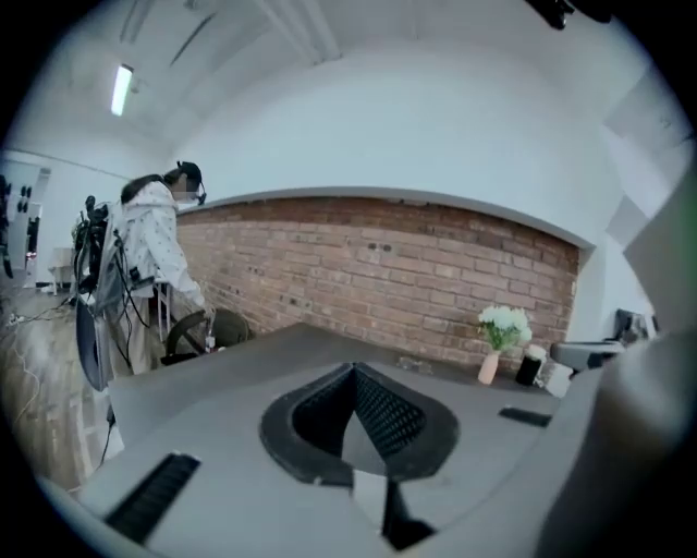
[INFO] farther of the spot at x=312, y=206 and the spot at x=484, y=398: The spot at x=312, y=206
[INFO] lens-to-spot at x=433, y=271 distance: 65.8 centimetres
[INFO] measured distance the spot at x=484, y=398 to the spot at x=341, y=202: 99.1 centimetres
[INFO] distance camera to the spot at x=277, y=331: 64.5 centimetres
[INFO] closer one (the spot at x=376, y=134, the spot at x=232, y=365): The spot at x=232, y=365
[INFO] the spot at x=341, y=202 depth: 79.4 centimetres
